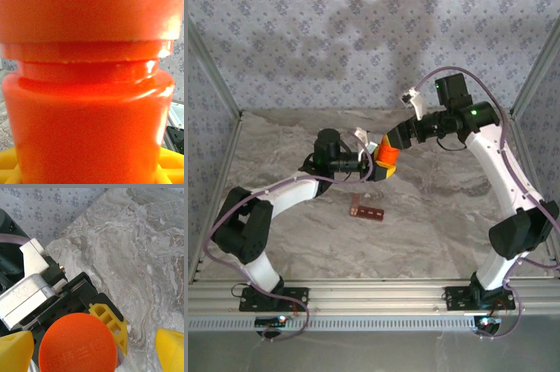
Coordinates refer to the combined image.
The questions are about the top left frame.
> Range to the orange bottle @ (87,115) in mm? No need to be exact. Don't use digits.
forty-five millimetres
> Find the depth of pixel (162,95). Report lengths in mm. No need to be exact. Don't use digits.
fifty millimetres
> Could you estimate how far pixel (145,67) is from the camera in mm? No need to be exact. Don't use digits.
fifty-two millimetres
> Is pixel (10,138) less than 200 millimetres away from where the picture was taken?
nope
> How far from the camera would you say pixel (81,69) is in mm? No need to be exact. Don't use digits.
forty-six millimetres
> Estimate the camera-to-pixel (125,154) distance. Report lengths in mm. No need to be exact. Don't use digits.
fifty-one millimetres
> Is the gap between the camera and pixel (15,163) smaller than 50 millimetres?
nope
